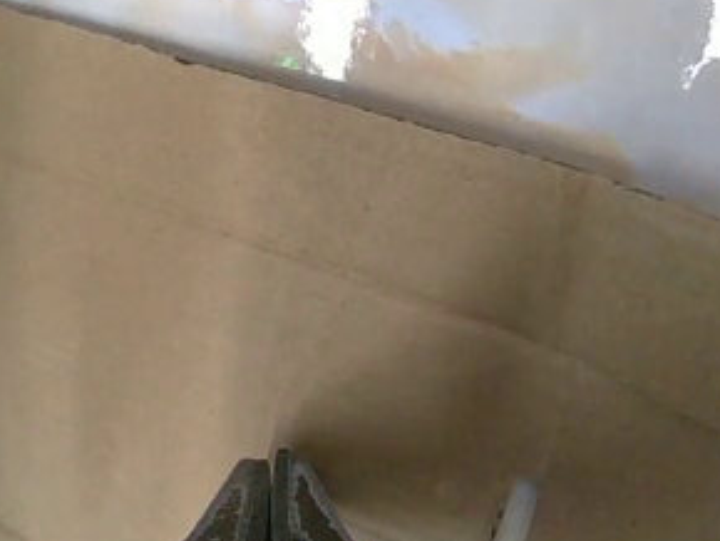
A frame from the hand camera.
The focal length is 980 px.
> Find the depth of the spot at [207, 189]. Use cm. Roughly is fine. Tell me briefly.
The depth of the spot at [207, 189] is 14 cm.
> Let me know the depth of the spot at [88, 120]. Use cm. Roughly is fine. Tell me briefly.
The camera is separated from the spot at [88, 120] by 15 cm.
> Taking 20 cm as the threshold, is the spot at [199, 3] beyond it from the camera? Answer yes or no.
No.
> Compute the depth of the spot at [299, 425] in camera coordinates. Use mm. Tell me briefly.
The spot at [299, 425] is at a depth of 144 mm.
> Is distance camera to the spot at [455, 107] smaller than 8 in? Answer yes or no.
Yes.
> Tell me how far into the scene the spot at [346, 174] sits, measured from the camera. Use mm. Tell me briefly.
Relative to the camera, the spot at [346, 174] sits at a depth of 128 mm.
